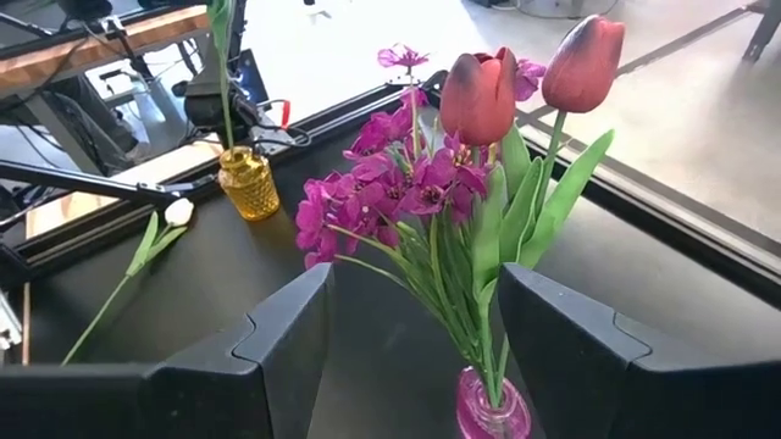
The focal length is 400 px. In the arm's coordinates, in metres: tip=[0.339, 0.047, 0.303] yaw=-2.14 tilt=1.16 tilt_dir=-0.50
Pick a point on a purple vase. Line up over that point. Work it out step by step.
Purple vase: at (491, 414)
Going straight down, the gripper lands: below the image
Gap right in the image ~ 0.031 m
Gap up in the image ~ 0.044 m
Image right, in the arm's axes = (cos(yaw), sin(yaw)) = (cos(-2.14), sin(-2.14)) = (-0.539, -0.842)
Image up, in the arm's axes = (-sin(yaw), cos(yaw)) = (0.842, -0.539)
Move = gap right * image right + gap up * image up = 0.031 * (-0.539, -0.842) + 0.044 * (0.842, -0.539) = (0.020, -0.050) m
Target = tip + move = (0.339, 0.047) + (0.020, -0.050) = (0.359, -0.003) m
Length of the move = sqrt(0.020**2 + (-0.050)**2) = 0.054 m
Lined up before the move (within 0.02 m)? 0.054 >= 0.02, so no
